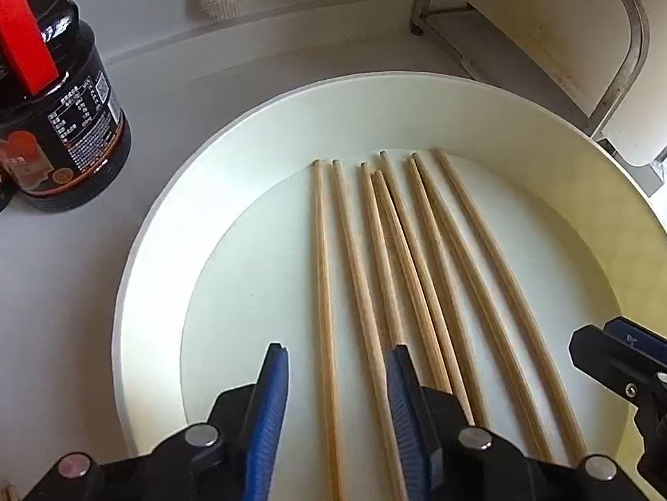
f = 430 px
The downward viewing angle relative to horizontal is 62°.
